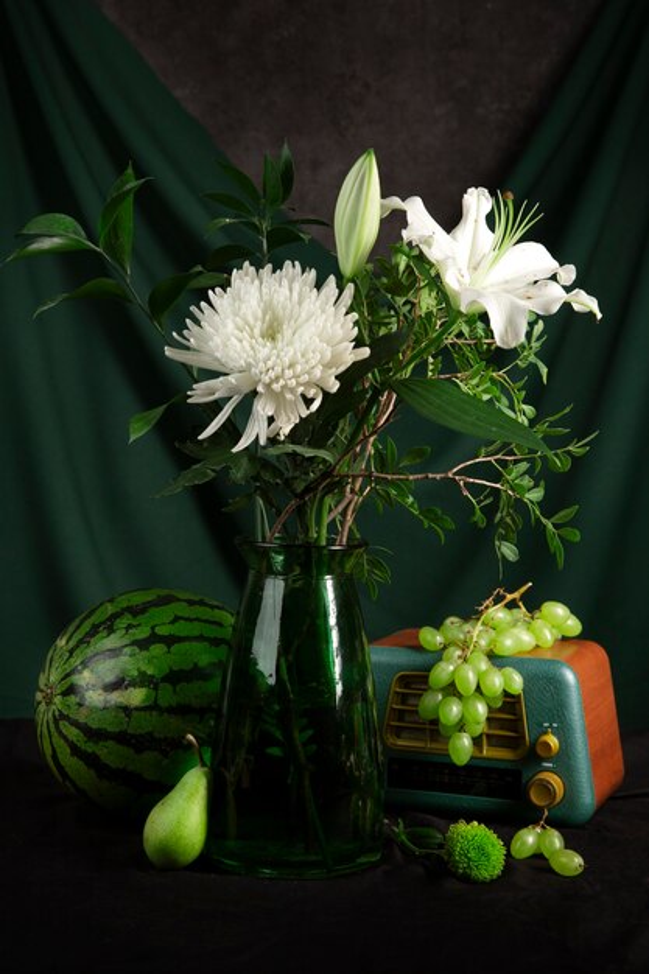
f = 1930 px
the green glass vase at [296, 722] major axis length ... 24cm
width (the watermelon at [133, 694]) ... 19cm
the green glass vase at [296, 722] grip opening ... 12cm
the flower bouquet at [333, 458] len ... 53cm
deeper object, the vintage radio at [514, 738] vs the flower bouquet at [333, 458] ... the vintage radio
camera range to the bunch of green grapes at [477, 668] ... 155cm
